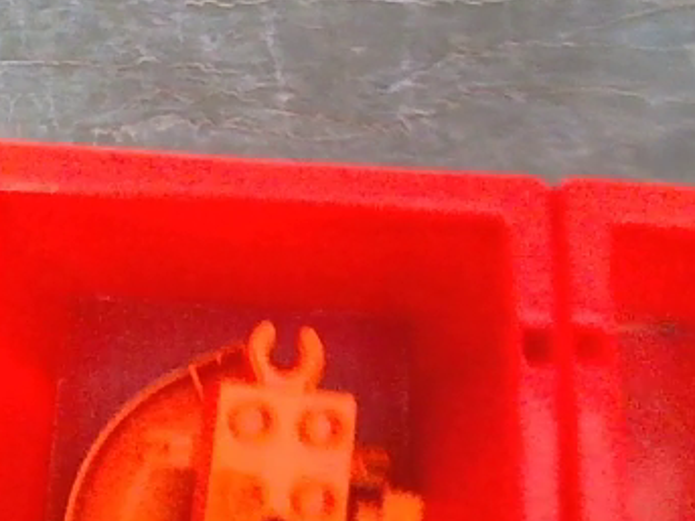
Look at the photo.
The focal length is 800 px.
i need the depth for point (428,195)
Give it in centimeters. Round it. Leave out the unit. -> 16
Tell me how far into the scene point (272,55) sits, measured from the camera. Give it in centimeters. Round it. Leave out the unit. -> 25
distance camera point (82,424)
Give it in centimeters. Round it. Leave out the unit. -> 21
